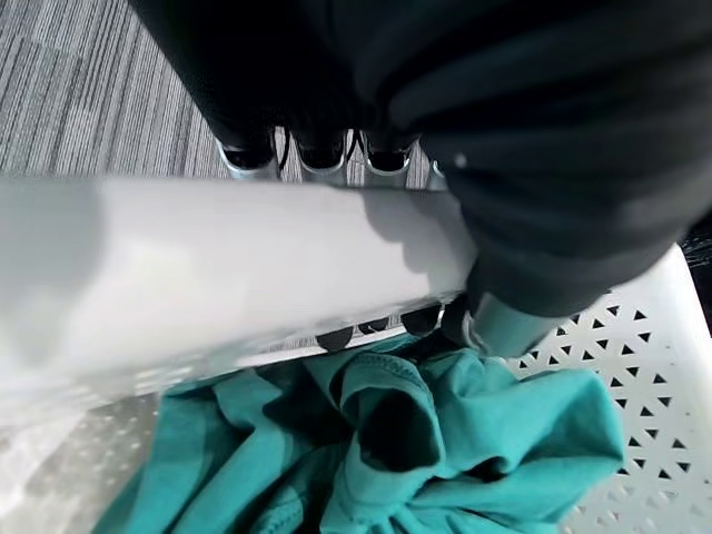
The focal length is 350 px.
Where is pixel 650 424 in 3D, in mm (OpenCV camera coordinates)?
(137, 66, 167)

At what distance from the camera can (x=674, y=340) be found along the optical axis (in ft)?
0.514

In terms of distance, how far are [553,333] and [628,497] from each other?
8.8 centimetres

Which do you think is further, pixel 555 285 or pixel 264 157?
pixel 264 157

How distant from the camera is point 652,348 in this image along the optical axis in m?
0.164

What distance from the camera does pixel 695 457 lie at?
155 mm

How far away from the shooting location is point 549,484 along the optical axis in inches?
5.22

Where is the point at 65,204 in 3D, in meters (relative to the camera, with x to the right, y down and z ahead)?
(-0.044, -0.012, 0.052)

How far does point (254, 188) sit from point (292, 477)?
0.105 metres

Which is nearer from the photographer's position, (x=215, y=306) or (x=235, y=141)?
(x=215, y=306)

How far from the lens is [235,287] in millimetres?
64

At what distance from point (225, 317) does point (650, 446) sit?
0.206 m

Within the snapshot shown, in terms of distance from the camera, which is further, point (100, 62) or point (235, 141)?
point (100, 62)

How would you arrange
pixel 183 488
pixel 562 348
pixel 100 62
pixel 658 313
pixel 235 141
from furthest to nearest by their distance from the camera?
pixel 100 62, pixel 562 348, pixel 658 313, pixel 183 488, pixel 235 141

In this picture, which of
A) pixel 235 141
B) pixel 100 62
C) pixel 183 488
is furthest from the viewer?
pixel 100 62

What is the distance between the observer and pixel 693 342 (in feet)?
0.499

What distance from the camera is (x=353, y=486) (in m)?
0.114

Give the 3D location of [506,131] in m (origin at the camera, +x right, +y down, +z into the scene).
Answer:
(0.022, -0.024, 0.054)

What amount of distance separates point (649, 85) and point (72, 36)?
78.9 cm

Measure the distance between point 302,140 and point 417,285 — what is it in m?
0.050

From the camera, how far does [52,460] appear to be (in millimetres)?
107

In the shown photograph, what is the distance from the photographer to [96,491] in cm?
11.1

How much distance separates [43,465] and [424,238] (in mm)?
132
